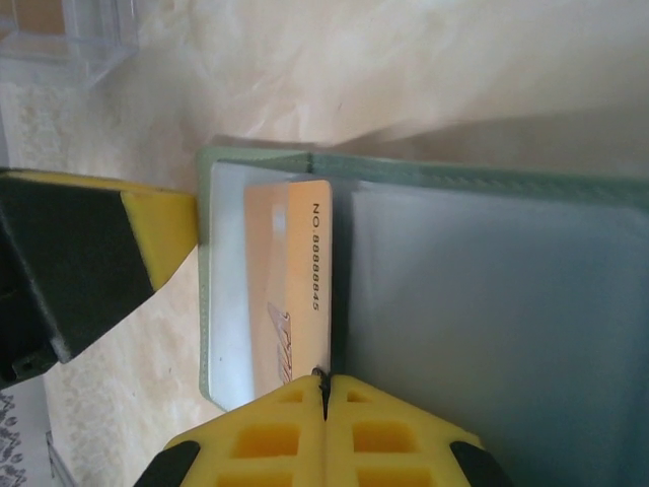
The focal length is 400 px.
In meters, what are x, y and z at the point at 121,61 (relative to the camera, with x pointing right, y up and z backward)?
(-0.110, 0.101, -0.213)

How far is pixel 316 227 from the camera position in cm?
9.7

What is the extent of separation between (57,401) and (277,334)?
551 mm

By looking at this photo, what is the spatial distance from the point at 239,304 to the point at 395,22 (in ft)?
0.327

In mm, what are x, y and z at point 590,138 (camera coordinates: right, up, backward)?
(45, 18, -67)

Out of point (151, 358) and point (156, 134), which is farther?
point (151, 358)

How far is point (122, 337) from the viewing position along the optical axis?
0.275 m

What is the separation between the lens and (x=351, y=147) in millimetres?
105

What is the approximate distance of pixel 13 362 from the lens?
4.83 inches

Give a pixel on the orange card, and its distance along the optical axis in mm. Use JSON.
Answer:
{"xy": [289, 284], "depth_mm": 109}

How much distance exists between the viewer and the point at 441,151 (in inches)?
3.41

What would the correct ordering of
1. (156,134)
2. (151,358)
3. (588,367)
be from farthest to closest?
(151,358) > (156,134) > (588,367)

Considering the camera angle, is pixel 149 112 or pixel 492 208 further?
pixel 149 112

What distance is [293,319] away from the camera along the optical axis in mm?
108

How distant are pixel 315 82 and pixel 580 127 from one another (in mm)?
69

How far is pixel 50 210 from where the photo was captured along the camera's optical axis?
0.116m

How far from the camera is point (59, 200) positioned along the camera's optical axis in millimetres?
116
